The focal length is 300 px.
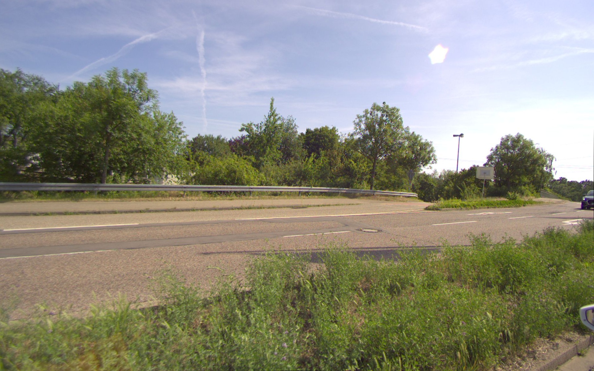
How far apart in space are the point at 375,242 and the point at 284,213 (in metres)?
5.86

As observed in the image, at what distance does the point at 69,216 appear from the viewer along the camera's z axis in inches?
389

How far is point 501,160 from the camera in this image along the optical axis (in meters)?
37.3

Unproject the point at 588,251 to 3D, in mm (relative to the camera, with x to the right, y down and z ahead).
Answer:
(5479, 1165, 5762)

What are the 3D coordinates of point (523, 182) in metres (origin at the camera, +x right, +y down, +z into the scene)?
(33.88, -0.77, 46.05)

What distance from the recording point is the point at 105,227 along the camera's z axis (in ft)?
25.9

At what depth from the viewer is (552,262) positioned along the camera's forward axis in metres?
4.45

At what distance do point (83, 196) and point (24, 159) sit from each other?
7.26 metres

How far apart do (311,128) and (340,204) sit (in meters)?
58.5

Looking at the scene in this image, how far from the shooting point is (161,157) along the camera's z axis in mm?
19480

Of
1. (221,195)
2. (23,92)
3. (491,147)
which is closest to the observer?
(221,195)

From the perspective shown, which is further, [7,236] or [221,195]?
[221,195]

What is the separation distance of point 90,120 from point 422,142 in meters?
32.5

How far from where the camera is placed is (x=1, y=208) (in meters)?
10.5

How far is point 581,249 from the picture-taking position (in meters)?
5.63

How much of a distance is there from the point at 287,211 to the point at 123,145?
11.6 m

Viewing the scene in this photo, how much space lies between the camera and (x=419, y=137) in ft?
116

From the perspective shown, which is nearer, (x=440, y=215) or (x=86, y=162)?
(x=440, y=215)

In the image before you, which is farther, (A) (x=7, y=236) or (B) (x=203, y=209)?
(B) (x=203, y=209)

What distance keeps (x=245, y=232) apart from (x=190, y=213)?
4.80m

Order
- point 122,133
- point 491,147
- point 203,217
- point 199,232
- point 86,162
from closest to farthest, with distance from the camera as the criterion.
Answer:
point 199,232 < point 203,217 < point 122,133 < point 86,162 < point 491,147

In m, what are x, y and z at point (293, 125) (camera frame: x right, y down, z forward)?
(-0.87, -9.27, 47.35)

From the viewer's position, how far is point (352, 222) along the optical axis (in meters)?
10.0
